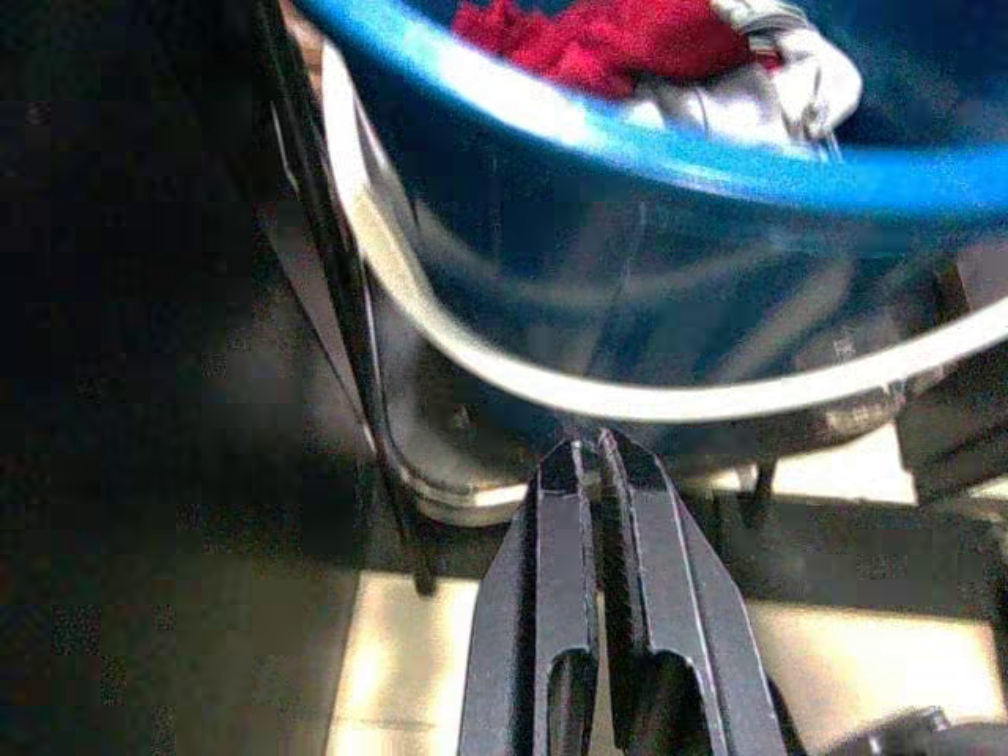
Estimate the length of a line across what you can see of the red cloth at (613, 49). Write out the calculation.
Physical size ≈ 13.8 cm
Edge pixels: (485, 49), (748, 49)
Size in pixels = 748 - 485 = 263 px
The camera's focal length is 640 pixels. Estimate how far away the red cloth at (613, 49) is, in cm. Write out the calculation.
Distance = focal length · physical size / size in pixels = 640 · 13.8 / 263 = 33.6 cm
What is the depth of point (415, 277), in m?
0.285
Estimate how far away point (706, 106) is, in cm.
32.0
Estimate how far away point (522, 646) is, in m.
0.070
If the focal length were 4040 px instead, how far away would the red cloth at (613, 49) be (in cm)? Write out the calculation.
Distance = focal length · physical size / size in pixels = 4040 · 13.8 / 263 = 212.0 cm
